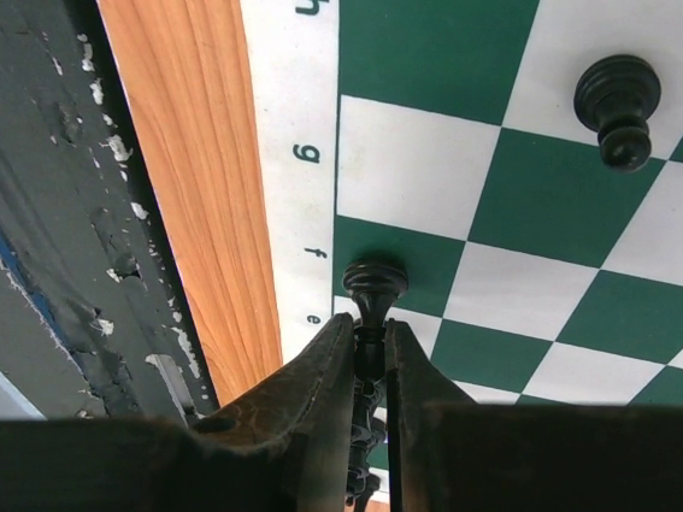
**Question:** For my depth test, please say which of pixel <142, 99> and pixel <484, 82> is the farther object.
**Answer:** pixel <142, 99>

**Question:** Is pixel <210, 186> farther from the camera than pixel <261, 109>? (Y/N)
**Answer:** Y

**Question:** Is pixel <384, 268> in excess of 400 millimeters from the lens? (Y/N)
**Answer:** N

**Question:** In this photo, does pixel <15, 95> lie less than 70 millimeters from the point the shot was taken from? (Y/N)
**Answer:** N

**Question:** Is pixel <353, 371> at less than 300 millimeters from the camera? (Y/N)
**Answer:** Y

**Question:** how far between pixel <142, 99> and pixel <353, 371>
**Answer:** 89 millimeters

